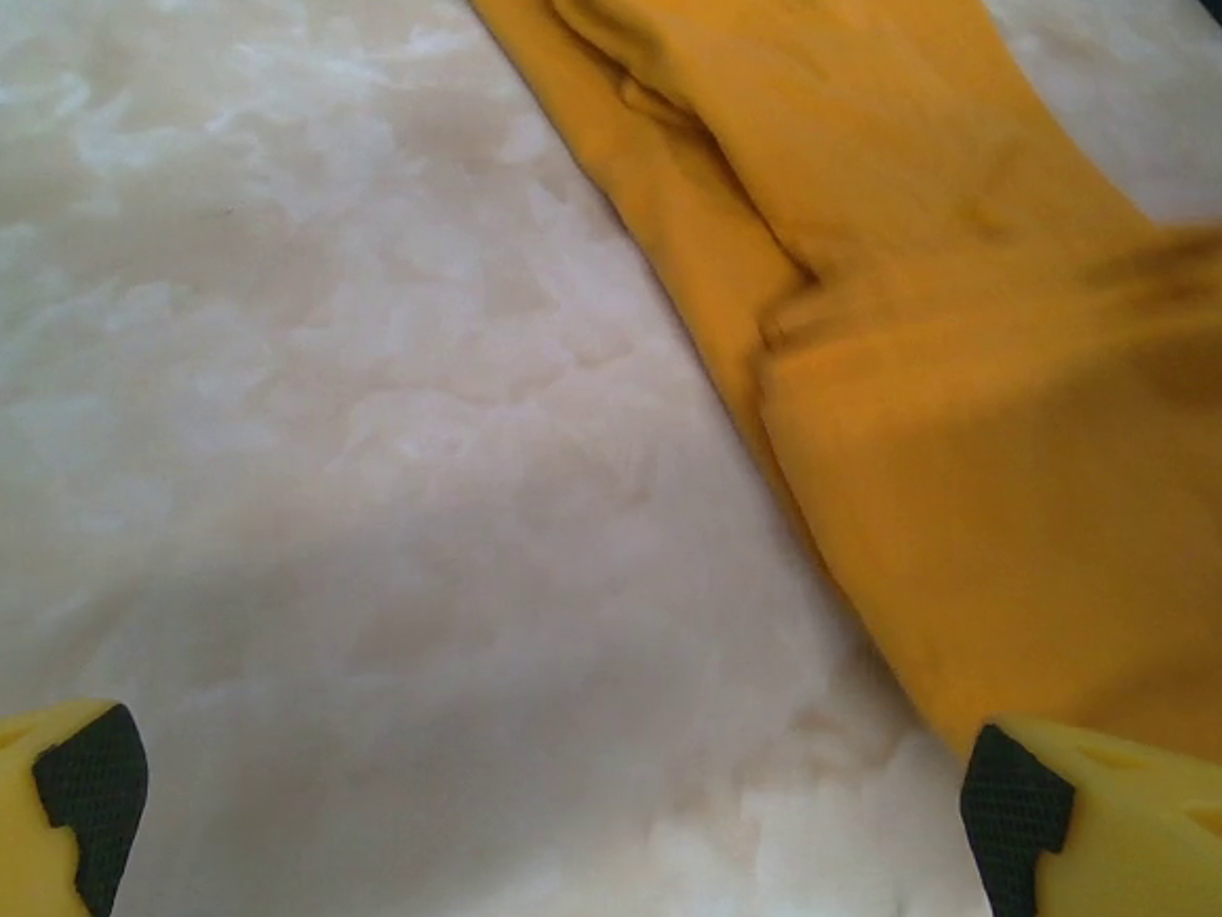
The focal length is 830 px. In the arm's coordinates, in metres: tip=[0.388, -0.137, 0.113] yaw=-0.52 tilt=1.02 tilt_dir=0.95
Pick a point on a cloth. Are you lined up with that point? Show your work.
Cloth: pixel (970, 365)
Spot straight below the gripper: (479, 845)
Offset right in the image ≈ 0.137 m
Offset up in the image ≈ 0.129 m
Image right, in the arm's axes = (cos(yaw), sin(yaw)) = (cos(-0.52), sin(-0.52)) = (0.868, -0.497)
Image up, in the arm's axes = (-sin(yaw), cos(yaw)) = (0.497, 0.868)
Move = offset right × image right + offset up × image up = 0.137 × (0.868, -0.497) + 0.129 × (0.497, 0.868) = (0.183, 0.044) m
New position = tip + move = (0.388, -0.137) + (0.183, 0.044) = (0.571, -0.093) m
Length of the move = √(0.183² + 0.044²) = 0.188 m
Lined up (within 0.02 m)? 0.188 ≥ 0.02, so no
